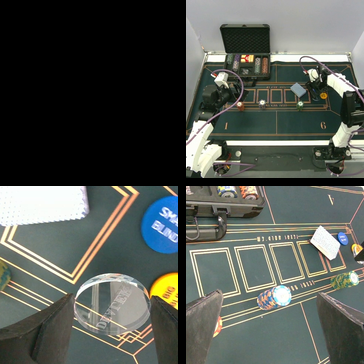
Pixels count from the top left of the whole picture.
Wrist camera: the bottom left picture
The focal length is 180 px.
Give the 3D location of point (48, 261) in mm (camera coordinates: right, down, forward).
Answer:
(-39, -13, 183)

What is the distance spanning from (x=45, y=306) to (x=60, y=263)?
0.195ft

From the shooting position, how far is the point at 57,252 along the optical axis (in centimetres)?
17.6

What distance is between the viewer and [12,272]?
0.641 feet

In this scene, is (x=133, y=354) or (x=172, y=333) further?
(x=133, y=354)

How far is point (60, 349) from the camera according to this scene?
111 millimetres

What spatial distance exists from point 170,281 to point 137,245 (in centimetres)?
5.0

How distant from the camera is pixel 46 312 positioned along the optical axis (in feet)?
0.345

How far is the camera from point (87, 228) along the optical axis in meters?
0.160

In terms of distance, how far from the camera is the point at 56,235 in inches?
6.62

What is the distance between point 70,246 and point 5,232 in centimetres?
6.0

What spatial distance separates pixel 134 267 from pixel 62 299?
0.260 ft

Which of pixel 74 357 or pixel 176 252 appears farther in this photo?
pixel 74 357

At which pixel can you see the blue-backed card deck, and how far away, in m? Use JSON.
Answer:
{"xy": [35, 198], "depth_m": 0.126}

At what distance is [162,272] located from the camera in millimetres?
170

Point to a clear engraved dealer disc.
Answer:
[112,303]

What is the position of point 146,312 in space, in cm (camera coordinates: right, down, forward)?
(5.1, 3.4, 15.3)

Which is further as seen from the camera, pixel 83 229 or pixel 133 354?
pixel 133 354

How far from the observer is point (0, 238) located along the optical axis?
0.178 metres
